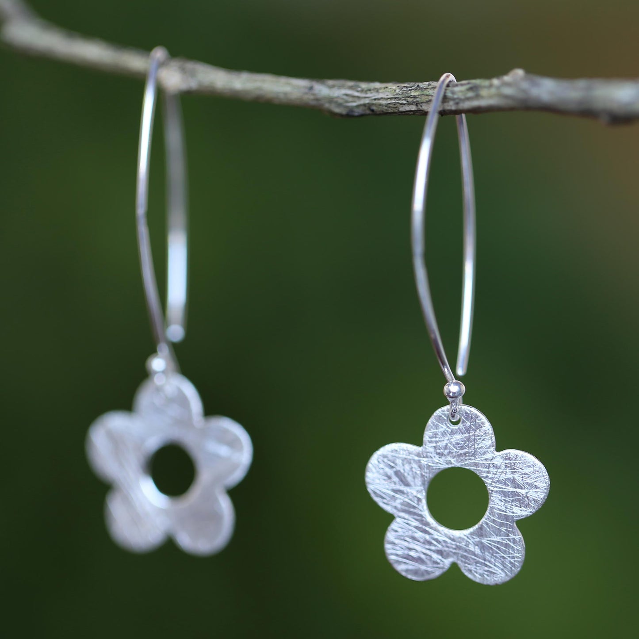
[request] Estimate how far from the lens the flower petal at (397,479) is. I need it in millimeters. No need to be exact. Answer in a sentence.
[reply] The depth of the flower petal at (397,479) is 117 millimetres.
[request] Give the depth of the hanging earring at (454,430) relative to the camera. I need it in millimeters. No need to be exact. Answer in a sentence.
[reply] From the viewpoint of this photo, the hanging earring at (454,430) is 115 millimetres away.
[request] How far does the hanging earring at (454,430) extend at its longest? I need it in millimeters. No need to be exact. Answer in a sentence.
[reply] The physical length of the hanging earring at (454,430) comes to roughly 49 millimetres.
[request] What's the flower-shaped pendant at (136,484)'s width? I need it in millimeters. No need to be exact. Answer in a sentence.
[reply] The estimated width of the flower-shaped pendant at (136,484) is 20 millimetres.
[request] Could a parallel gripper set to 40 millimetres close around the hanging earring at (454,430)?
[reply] yes
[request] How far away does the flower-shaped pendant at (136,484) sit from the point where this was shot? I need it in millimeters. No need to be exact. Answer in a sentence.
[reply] The range from the camera to the flower-shaped pendant at (136,484) is 138 millimetres.
